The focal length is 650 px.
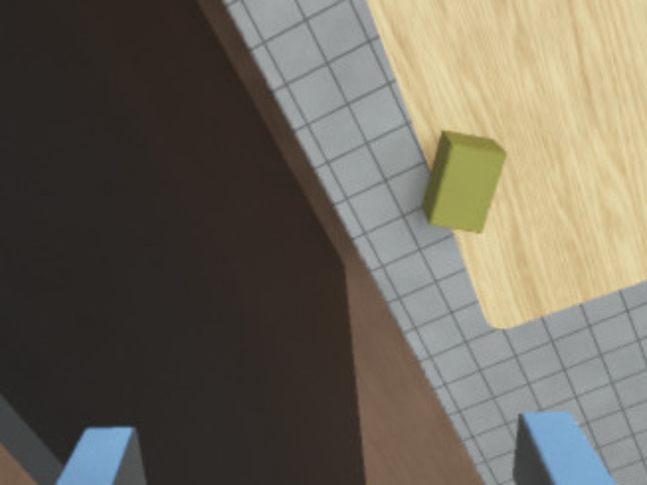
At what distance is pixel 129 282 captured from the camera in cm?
49.7

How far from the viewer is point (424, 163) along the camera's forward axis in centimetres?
44.2

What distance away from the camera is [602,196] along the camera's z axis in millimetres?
454

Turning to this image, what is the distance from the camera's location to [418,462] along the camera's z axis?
1661 mm

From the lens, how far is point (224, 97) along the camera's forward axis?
1.050 metres

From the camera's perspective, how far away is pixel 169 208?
0.633 m

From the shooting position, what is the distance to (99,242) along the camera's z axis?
0.481 m

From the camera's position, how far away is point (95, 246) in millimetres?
473
